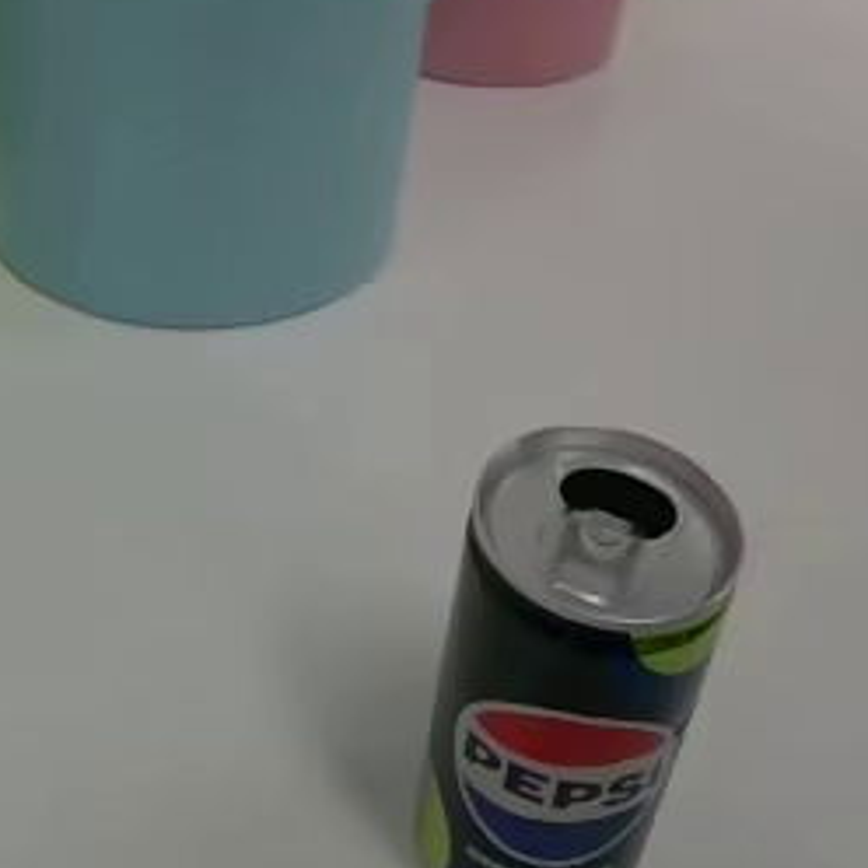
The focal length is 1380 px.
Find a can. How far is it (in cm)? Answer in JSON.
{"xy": [589, 614], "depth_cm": 24.3}
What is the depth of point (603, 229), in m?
0.544
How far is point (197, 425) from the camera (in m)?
0.420
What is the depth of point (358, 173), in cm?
45.6
